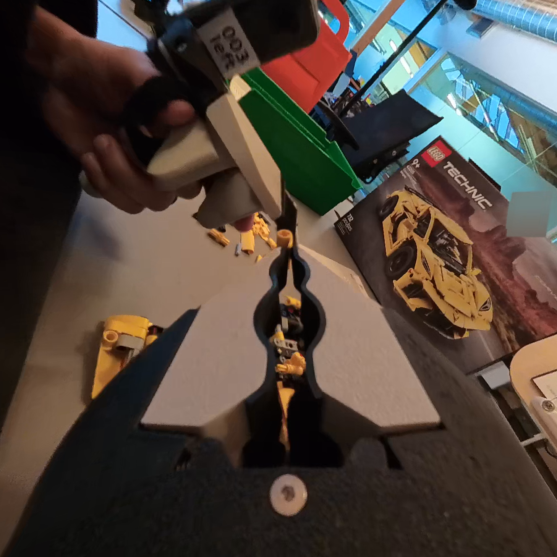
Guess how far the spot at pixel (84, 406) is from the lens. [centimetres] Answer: 16.8 cm.
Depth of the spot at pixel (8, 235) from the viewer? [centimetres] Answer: 17.8 cm.
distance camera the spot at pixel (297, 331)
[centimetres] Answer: 30.3 cm.
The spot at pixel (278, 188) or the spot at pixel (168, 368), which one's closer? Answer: The spot at pixel (168, 368).
